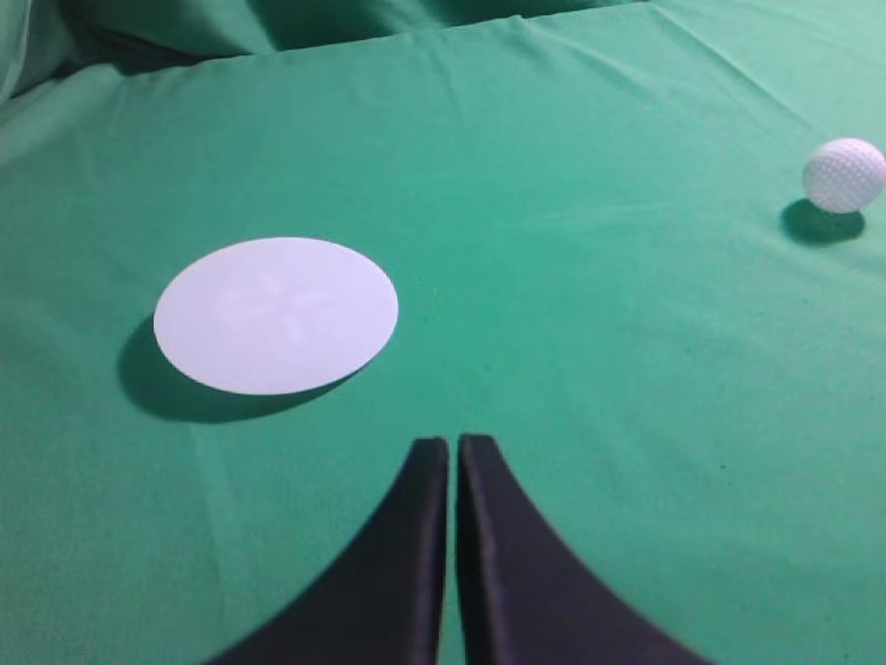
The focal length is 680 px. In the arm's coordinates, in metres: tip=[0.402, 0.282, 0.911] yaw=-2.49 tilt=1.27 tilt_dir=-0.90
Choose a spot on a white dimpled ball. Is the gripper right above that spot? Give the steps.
White dimpled ball: pixel (845, 176)
Where the gripper would land: below the image
Error right in the image ~ 0.200 m
Error up in the image ~ 0.252 m
Image right, in the arm's axes = (cos(yaw), sin(yaw)) = (cos(-2.49), sin(-2.49)) = (-0.795, -0.606)
Image up, in the arm's axes = (-sin(yaw), cos(yaw)) = (0.606, -0.795)
Move = error right * image right + error up * image up = 0.200 * (-0.795, -0.606) + 0.252 * (0.606, -0.795) = (-0.006, -0.322) m
Goal = tip + move = (0.402, 0.282) + (-0.006, -0.322) = (0.396, -0.040) m
Distance to move = sqrt((-0.006)**2 + (-0.322)**2) = 0.322 m
Lined up (within 0.02 m)? 0.322 >= 0.02, so no
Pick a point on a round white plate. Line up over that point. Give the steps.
Round white plate: pixel (272, 315)
Where the gripper would land: below the image
Error right in the image ~ -0.097 m
Error up in the image ~ 0.190 m
Image right, in the arm's axes = (cos(yaw), sin(yaw)) = (cos(-2.49), sin(-2.49)) = (-0.795, -0.606)
Image up, in the arm's axes = (-sin(yaw), cos(yaw)) = (0.606, -0.795)
Move = error right * image right + error up * image up = -0.097 * (-0.795, -0.606) + 0.190 * (0.606, -0.795) = (0.192, -0.092) m
Goal = tip + move = (0.402, 0.282) + (0.192, -0.092) = (0.594, 0.190) m
Distance to move = sqrt(0.192**2 + (-0.092)**2) = 0.213 m
Lined up before moving (within 0.02 m)? 0.213 >= 0.02, so no
